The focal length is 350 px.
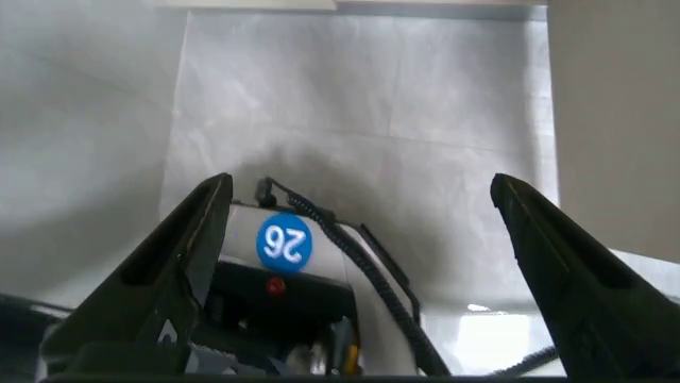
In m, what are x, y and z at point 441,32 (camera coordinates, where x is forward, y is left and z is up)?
(0.778, -0.230, 0.358)

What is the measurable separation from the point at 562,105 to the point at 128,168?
0.904m

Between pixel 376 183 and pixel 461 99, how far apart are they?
10.38 inches

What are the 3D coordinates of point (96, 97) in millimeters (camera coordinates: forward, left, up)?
(713, 503, 195)

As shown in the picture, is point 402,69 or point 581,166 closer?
point 581,166

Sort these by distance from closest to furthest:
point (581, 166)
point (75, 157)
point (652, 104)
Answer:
1. point (652, 104)
2. point (581, 166)
3. point (75, 157)

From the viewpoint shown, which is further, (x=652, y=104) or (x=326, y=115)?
(x=326, y=115)

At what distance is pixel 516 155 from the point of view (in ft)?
2.431

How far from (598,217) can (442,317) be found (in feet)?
1.311

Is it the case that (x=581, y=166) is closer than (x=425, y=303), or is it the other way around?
(x=581, y=166)

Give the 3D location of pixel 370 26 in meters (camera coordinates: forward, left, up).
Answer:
(0.813, -0.073, 0.388)

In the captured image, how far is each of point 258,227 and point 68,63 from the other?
489 millimetres

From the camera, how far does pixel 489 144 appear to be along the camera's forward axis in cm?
75.4

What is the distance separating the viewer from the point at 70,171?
68.7 centimetres

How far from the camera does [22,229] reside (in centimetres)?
62.4

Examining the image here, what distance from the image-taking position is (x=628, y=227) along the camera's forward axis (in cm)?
40.4

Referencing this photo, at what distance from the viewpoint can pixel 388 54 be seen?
31.60 inches

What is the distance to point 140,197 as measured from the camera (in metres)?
0.869

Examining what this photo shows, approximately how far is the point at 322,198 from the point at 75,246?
1.747 ft

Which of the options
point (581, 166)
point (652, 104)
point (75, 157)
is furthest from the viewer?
point (75, 157)

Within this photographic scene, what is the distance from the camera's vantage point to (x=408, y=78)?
79.2cm

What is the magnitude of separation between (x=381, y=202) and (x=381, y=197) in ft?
0.040

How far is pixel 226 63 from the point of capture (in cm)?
89.2
